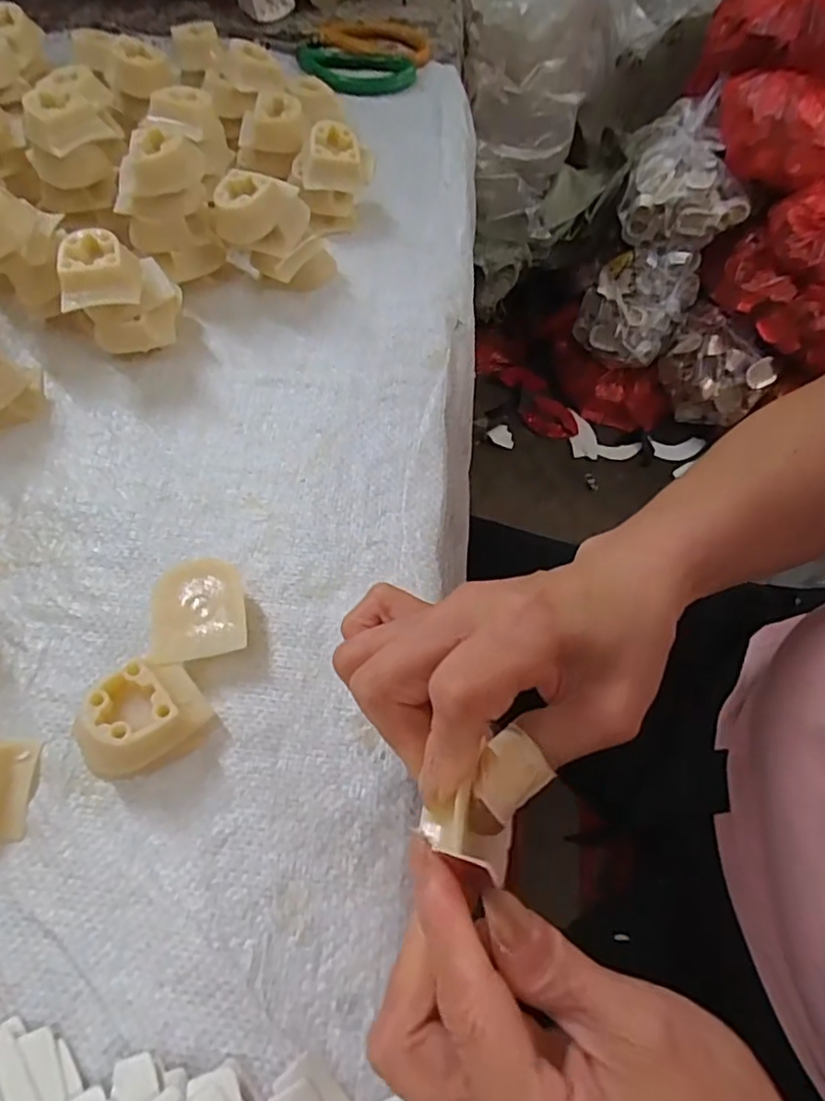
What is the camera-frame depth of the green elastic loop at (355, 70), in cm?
49.7
